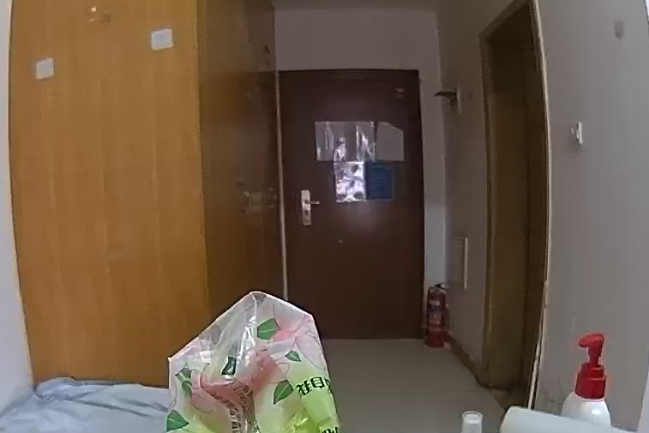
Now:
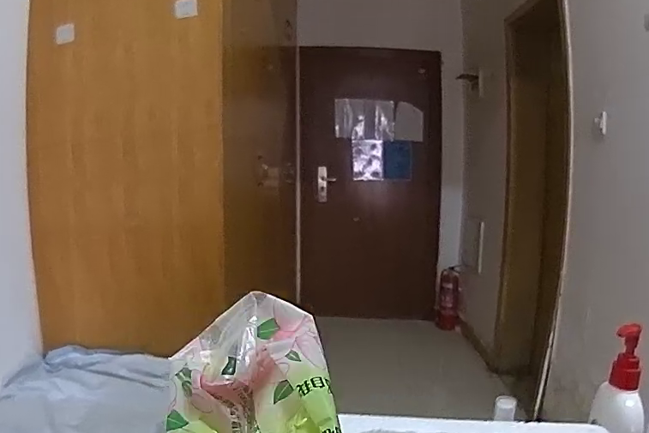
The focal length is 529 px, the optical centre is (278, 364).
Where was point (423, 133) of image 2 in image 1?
[404, 152]
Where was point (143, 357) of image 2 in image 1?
[132, 386]
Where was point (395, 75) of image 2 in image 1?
[374, 96]
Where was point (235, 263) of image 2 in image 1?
[219, 291]
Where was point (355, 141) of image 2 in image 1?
[337, 164]
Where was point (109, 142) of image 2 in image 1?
[91, 176]
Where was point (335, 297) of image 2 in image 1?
[323, 319]
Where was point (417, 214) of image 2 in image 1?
[402, 234]
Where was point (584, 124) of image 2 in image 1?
[560, 136]
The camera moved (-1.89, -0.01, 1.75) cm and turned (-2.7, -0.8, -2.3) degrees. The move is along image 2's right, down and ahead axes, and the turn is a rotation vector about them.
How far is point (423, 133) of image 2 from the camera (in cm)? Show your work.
Same point in image 1: (404, 152)
Lens distortion: too large to triangulate
Depth ~ 346.2 cm
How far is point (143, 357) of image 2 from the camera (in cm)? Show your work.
Same point in image 1: (132, 386)
Lens distortion: small
Without the rotation = (132, 386) rotated by (2.7, 0.8, 2.3) degrees = (140, 355)
Shift in x = 140 - 143 = -3 px, too small to triangulate
Depth ~ 146.5 cm
